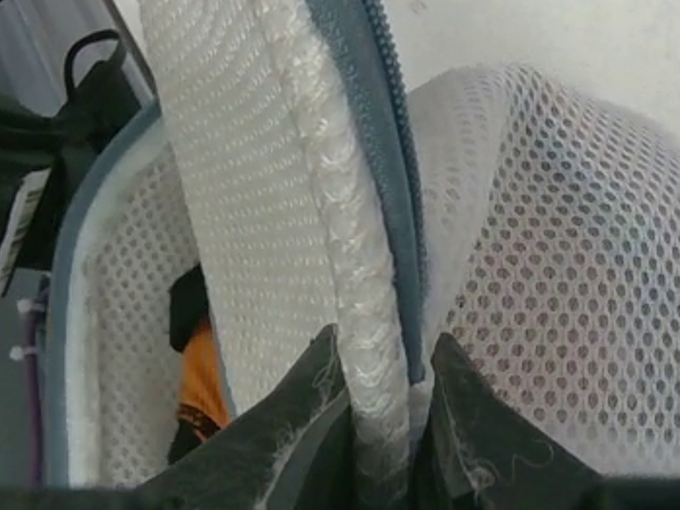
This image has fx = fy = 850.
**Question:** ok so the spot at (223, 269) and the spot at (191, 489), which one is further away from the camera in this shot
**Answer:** The spot at (223, 269)

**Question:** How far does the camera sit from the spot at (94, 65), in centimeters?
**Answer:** Approximately 49.9 centimetres

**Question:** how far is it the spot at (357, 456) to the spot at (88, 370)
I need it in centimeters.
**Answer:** Approximately 13.9 centimetres

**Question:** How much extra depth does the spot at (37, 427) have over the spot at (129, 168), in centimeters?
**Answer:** Approximately 26.4 centimetres

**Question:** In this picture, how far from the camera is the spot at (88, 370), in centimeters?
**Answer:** Approximately 22.2 centimetres

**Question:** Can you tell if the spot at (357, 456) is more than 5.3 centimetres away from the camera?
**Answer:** Yes

